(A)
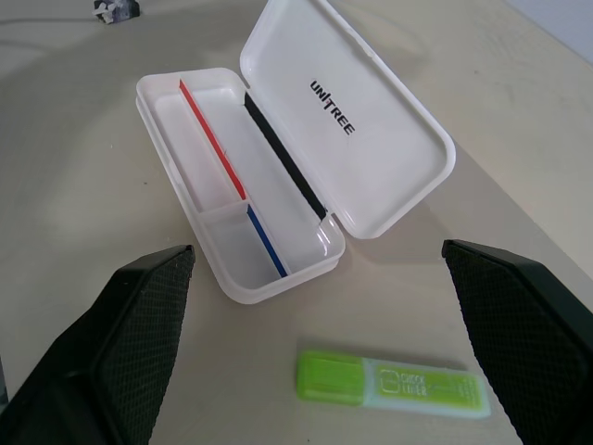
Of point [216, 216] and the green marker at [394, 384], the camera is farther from point [216, 216].
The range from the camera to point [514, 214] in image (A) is 0.35 m.
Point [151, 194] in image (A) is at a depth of 0.26 m.
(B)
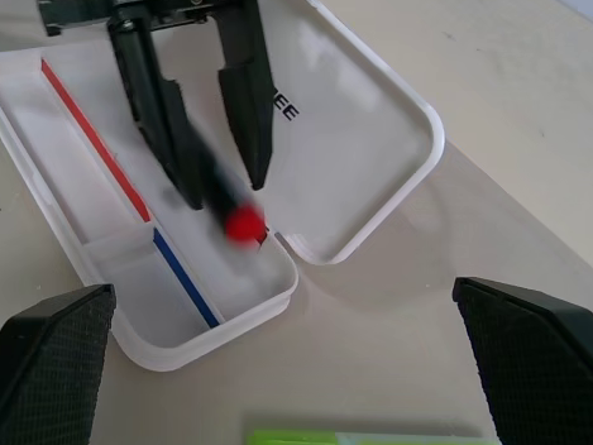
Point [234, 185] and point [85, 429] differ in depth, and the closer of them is point [85, 429].
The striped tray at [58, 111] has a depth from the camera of 0.27 m.
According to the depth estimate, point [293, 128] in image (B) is 0.25 m from the camera.
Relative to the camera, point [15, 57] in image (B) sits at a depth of 0.26 m.
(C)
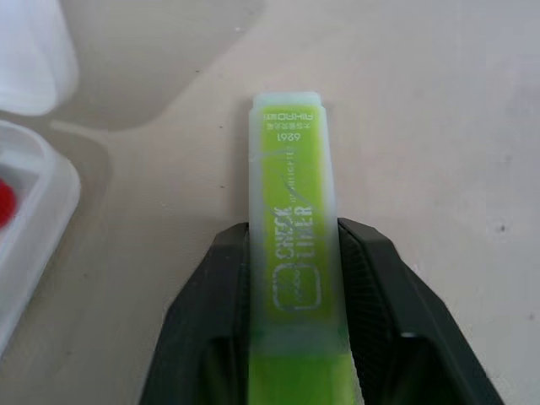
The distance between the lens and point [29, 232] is 0.09 m.
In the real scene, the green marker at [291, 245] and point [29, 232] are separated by 0.07 m, point to point.
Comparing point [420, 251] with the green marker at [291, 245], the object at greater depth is point [420, 251].
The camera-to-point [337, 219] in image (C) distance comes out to 0.09 m.
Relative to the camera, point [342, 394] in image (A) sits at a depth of 0.19 m.
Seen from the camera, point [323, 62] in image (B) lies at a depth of 0.24 m.
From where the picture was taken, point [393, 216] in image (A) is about 0.24 m away.
